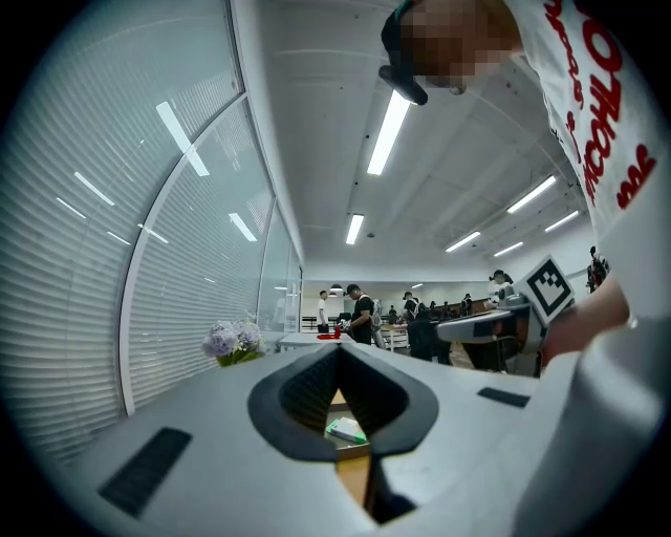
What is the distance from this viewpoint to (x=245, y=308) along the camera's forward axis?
3.422 feet

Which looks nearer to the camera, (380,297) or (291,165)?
(291,165)

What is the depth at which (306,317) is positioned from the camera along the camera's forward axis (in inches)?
179.69

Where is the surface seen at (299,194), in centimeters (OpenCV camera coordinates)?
(-73.3, -148.4, 305.9)

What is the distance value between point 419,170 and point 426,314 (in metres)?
2.551

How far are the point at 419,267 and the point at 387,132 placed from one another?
3.973 meters

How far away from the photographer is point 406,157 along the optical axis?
224.2cm

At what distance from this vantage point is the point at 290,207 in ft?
8.041

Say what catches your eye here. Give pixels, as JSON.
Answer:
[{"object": "bandage box", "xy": [343, 429]}]

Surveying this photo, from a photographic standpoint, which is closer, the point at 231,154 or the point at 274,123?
the point at 231,154

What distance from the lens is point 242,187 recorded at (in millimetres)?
918

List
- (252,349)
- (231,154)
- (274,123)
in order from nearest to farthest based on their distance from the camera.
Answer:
(252,349)
(231,154)
(274,123)

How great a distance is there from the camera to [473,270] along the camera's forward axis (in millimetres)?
4490

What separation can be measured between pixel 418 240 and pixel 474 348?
495.1 centimetres

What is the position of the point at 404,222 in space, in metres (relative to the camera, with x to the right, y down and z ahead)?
(1.813, -1.144, 3.879)

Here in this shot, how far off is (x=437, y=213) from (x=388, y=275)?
6.907 feet

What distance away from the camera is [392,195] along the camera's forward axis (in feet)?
10.142

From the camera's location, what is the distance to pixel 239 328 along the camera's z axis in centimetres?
26.7
